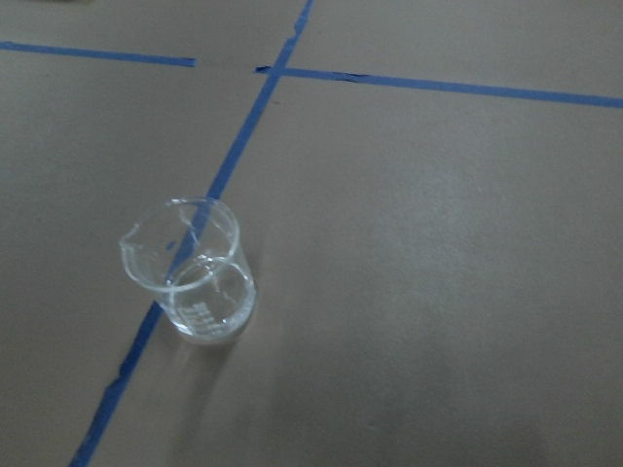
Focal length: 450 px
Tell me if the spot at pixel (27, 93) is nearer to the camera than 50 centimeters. yes
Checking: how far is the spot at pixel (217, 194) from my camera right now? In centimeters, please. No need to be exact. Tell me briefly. Somewhere near 29 centimeters.
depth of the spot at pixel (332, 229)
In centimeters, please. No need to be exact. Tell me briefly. Estimated at 27 centimeters.
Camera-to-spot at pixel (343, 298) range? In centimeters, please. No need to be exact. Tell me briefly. The spot at pixel (343, 298) sits about 24 centimeters away.
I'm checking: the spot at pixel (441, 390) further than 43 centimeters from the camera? no
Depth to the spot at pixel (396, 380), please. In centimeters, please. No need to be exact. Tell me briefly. About 21 centimeters.
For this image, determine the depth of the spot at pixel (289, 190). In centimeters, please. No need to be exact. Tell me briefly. Somewhere near 29 centimeters.
